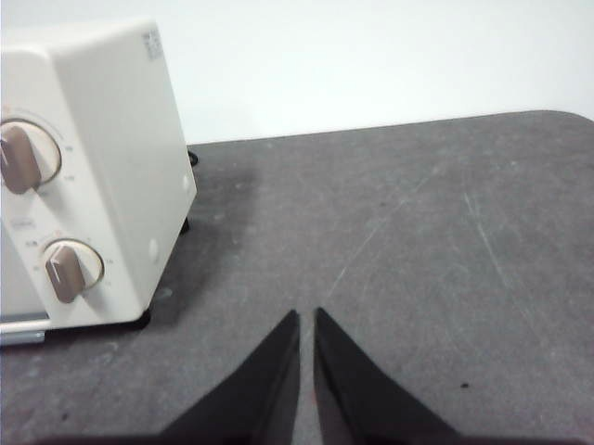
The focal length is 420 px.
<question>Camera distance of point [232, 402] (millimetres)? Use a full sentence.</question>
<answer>The estimated depth of point [232, 402] from the camera is 74 millimetres.</answer>
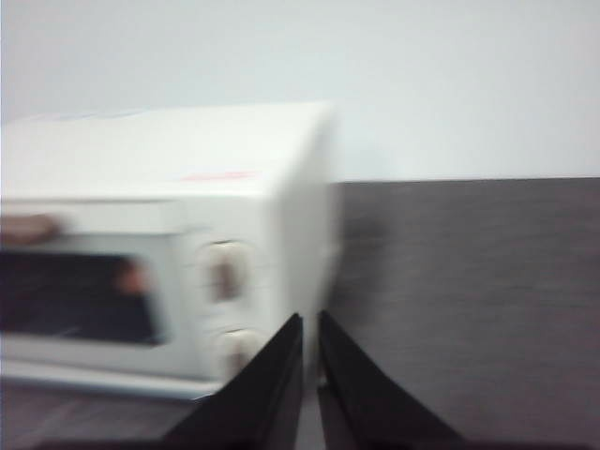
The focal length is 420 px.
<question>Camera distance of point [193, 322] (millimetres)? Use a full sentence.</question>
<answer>The estimated depth of point [193, 322] from the camera is 316 millimetres.</answer>
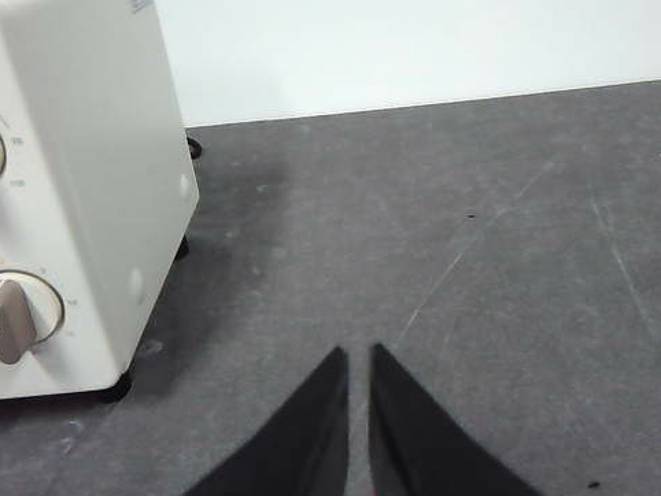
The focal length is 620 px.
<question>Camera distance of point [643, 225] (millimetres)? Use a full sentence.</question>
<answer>The estimated depth of point [643, 225] from the camera is 438 millimetres.</answer>
